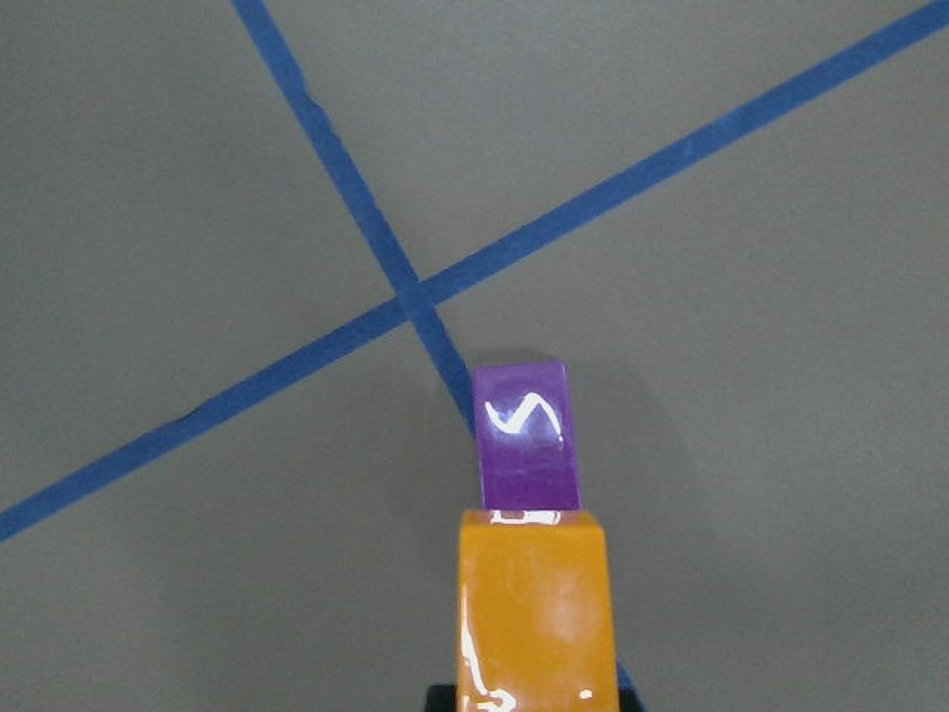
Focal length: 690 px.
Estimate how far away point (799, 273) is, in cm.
23.9
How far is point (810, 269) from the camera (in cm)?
23.9
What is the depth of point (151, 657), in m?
0.261
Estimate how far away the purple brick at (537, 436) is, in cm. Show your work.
Actual span ≈ 3.1 cm
Edge pixels: (476, 443), (573, 433)
Apparent span = √((573 − 476)² + (443 − 433)²) = 98 px
Depth = focal length × actual span ÷ apparent span = 690 × 3.1 ÷ 98 = 21.8 cm
